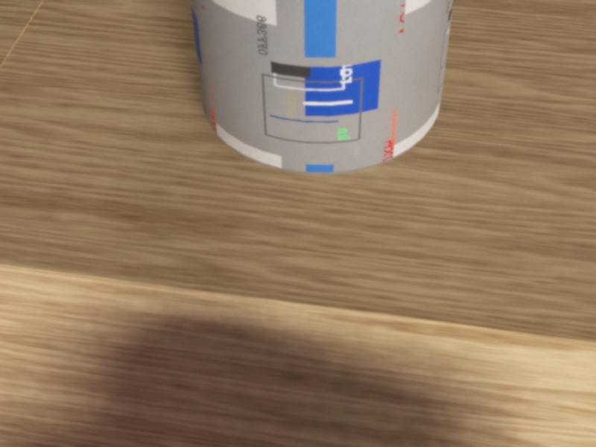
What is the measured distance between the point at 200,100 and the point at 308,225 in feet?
0.211

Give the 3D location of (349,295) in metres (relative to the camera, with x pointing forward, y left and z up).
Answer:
(0.241, -0.013, -0.018)

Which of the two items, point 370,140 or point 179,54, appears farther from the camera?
point 179,54

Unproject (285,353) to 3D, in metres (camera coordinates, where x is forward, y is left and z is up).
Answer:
(0.256, 0.003, -0.036)

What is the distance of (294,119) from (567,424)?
0.112 m

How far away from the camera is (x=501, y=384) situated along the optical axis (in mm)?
249

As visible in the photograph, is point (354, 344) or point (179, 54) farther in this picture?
point (179, 54)

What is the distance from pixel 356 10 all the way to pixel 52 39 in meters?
0.135

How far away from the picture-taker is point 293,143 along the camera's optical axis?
0.848ft

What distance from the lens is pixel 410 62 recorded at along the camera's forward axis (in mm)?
247

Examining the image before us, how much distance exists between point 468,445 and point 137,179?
123 millimetres

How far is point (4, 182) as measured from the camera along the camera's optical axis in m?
0.271

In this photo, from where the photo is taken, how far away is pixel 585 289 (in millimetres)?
241

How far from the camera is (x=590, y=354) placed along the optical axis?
23.3 centimetres

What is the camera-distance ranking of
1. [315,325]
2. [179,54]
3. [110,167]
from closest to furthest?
1. [315,325]
2. [110,167]
3. [179,54]

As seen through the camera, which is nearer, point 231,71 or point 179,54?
point 231,71

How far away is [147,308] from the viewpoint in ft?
0.828

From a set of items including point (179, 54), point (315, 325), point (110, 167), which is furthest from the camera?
point (179, 54)

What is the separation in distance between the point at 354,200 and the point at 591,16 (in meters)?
0.123

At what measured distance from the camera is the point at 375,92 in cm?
24.7

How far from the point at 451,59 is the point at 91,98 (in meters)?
0.118

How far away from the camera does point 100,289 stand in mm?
250

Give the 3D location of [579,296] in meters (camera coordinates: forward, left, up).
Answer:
(0.239, -0.072, -0.019)
